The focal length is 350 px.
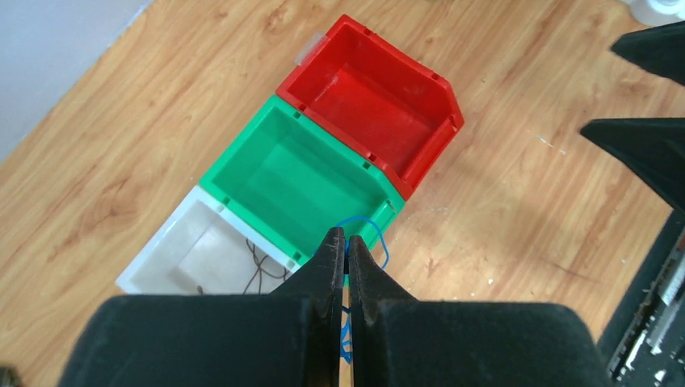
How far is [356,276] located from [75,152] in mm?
483

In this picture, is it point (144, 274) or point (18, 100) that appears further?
point (18, 100)

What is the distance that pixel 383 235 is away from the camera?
0.416 meters

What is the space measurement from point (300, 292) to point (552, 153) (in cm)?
45.0

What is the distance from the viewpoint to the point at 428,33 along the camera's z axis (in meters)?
0.463

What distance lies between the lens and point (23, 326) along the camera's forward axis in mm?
394

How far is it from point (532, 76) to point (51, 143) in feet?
2.035

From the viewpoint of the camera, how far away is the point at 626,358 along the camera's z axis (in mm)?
398

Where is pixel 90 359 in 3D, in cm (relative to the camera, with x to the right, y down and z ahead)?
(-2.3, 1.5, 3.1)

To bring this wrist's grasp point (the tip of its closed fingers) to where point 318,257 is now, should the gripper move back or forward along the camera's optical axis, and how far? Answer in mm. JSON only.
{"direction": "back", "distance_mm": 38}

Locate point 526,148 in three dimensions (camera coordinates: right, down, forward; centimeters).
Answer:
(22.4, -6.1, 43.7)

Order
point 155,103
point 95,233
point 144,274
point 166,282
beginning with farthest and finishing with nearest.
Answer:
1. point 155,103
2. point 95,233
3. point 166,282
4. point 144,274

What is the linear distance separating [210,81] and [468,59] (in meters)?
0.337

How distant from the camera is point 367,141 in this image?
1.423 ft

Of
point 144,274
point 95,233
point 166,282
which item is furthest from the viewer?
point 95,233

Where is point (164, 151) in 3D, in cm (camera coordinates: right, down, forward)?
(-22.9, -5.7, 43.1)

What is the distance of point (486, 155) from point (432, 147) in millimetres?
89

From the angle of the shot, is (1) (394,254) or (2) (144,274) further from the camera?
(1) (394,254)

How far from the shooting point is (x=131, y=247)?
0.411 metres

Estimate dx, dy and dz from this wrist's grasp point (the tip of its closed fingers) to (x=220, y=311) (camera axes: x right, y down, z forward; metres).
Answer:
(-0.012, -0.007, -0.116)

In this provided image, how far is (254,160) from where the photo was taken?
0.402 metres

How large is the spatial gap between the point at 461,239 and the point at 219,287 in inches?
11.43

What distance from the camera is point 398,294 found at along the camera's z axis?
85 mm

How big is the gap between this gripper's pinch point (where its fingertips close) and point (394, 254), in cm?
27.4

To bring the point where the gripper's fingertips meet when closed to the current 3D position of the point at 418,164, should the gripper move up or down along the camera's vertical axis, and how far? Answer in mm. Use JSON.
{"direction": "up", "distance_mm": 54}

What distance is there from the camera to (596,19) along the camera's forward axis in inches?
18.49

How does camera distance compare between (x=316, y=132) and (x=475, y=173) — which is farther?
(x=475, y=173)
